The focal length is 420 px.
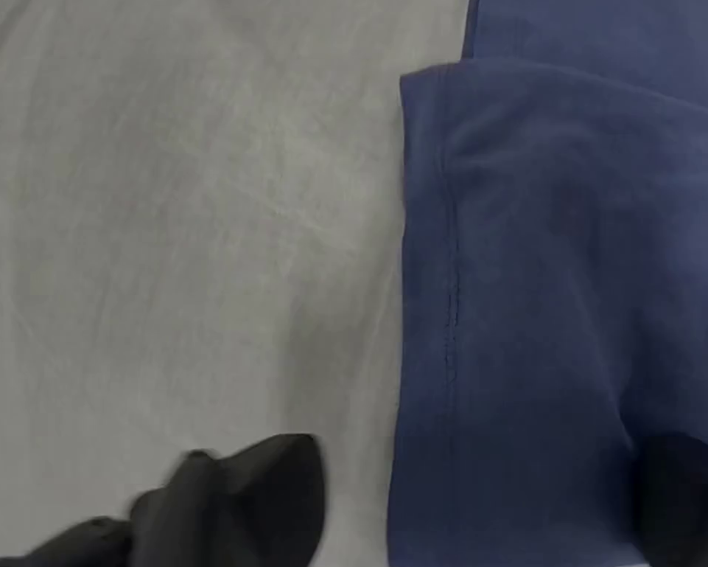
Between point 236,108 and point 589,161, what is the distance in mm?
148

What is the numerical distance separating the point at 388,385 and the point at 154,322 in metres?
0.09

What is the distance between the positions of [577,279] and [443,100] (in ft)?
0.27

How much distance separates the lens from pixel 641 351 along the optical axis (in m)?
0.12

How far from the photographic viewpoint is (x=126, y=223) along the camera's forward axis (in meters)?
0.17

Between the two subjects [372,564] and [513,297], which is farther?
[513,297]

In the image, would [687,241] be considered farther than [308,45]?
No

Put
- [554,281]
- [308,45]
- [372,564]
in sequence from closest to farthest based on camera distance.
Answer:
[372,564]
[554,281]
[308,45]

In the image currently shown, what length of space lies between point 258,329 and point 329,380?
0.03m

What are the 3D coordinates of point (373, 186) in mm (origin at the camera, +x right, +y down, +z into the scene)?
(6, -33, 141)

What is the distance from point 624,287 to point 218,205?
0.511ft

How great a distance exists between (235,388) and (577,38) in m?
0.19

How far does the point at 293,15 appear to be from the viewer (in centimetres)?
17.4

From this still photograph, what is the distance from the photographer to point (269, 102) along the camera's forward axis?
16.2 centimetres

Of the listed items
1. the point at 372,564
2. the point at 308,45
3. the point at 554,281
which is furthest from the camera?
the point at 308,45

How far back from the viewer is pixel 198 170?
163 millimetres

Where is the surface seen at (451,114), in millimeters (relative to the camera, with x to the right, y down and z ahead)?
(32, -59, 135)

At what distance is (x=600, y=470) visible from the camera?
0.11 m

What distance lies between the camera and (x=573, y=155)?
0.468 feet

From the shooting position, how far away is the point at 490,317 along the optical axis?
0.14m

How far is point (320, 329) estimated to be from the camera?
0.441 ft

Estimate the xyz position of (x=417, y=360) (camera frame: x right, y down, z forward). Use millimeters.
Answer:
(19, 25, 130)
